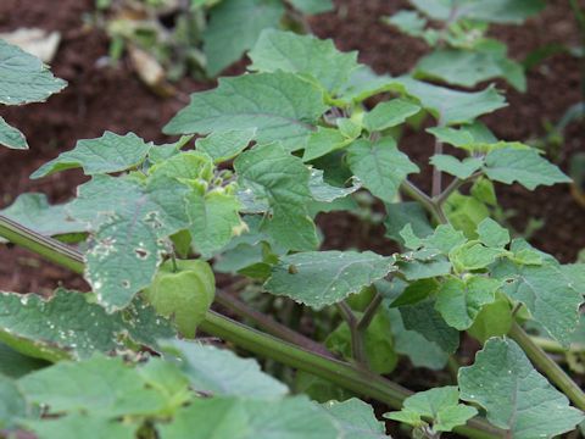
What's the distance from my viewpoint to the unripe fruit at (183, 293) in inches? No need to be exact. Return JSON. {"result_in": 21}
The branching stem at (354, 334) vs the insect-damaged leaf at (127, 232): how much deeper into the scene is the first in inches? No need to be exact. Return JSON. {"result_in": 4}
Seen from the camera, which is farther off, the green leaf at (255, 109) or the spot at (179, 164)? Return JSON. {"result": "green leaf at (255, 109)"}
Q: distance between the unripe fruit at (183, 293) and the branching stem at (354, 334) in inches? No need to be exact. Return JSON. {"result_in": 4}
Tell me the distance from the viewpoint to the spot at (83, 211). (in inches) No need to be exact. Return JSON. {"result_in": 19}
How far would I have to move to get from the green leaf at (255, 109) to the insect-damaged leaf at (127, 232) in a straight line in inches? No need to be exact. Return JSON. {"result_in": 5}
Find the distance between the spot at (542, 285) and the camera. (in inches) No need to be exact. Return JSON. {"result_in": 22}
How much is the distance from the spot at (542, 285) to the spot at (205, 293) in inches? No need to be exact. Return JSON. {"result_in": 5}
